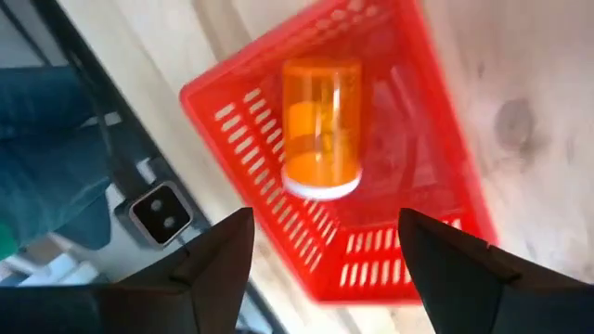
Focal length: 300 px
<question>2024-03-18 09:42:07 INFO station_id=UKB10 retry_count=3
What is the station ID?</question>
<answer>The station ID is UKB10.</answer>
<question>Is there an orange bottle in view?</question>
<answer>Yes, there is a translucent orange bottle in view.</answer>
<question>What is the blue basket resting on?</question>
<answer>The basket is red, not blue, and it rests on a light wood-look surface.</answer>
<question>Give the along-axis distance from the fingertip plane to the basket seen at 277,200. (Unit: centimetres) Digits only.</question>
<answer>6.8</answer>
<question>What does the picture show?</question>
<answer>A translucent orange bottle with a white end lies in a red plastic basket on a light wood-look surface, with two dark gripper fingers at the bottom edge.</answer>
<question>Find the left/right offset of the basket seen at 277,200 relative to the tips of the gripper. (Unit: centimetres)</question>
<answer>left by 2.4</answer>
